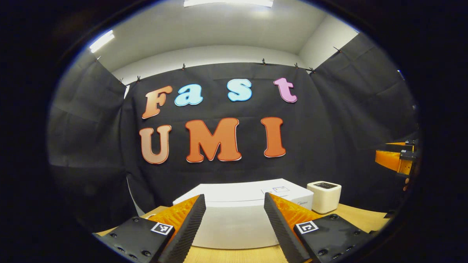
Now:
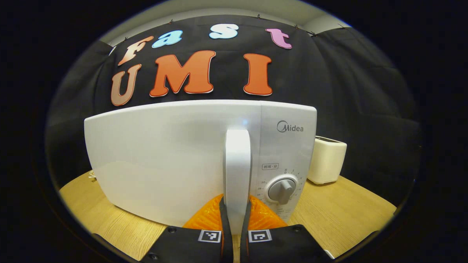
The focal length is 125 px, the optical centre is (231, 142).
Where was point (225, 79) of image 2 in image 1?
[249, 146]
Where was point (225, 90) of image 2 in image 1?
[250, 156]
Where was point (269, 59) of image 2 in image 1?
[281, 121]
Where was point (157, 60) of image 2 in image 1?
[187, 125]
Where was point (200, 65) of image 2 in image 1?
[228, 134]
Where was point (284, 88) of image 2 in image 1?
[294, 145]
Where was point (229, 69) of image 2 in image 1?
[252, 136]
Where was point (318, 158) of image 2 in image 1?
[319, 199]
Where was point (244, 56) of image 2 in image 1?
[261, 121]
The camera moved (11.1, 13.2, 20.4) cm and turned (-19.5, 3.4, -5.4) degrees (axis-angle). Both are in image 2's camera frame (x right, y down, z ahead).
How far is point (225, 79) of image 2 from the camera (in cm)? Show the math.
In image 1: (249, 146)
Lens distortion: too large to triangulate
Estimated depth ≈ 56.0 cm
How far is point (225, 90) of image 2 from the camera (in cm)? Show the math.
In image 1: (250, 156)
Lens distortion: too large to triangulate
Estimated depth ≈ 57.1 cm
